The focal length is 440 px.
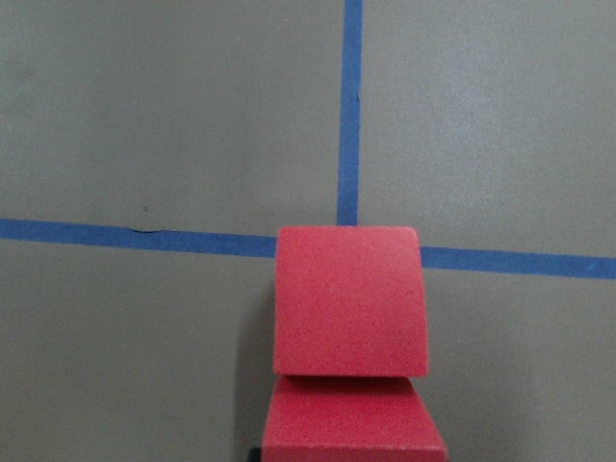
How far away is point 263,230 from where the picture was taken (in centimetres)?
21.0

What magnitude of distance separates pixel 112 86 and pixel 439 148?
0.174 metres

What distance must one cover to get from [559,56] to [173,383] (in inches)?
9.79

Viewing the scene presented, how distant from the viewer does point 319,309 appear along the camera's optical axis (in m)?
0.147

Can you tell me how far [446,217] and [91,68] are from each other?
0.664ft

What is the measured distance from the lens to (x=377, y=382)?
0.492ft

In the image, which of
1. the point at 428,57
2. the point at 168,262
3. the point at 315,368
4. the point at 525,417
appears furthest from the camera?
the point at 428,57

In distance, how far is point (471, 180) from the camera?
8.37 inches

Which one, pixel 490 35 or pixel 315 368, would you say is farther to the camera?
pixel 490 35

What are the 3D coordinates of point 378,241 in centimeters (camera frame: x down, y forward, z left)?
(0.4, 15.4, -2.4)

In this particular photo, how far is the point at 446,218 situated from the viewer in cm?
20.7

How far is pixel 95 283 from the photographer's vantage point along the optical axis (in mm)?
206

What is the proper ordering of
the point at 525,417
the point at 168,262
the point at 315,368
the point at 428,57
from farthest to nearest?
the point at 428,57, the point at 168,262, the point at 525,417, the point at 315,368

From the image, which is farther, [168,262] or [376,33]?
[376,33]

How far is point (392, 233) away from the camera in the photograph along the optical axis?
0.155 m

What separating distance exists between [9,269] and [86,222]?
4.1 centimetres

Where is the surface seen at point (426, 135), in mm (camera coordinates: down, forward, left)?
(-47, 220, -59)

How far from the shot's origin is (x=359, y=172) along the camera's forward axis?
0.709 ft

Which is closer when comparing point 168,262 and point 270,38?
point 168,262

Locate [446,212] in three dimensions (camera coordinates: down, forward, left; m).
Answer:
(-0.008, 0.208, -0.065)

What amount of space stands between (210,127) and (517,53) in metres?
0.165

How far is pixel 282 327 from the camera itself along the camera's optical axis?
0.480 ft

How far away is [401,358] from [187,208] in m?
0.126
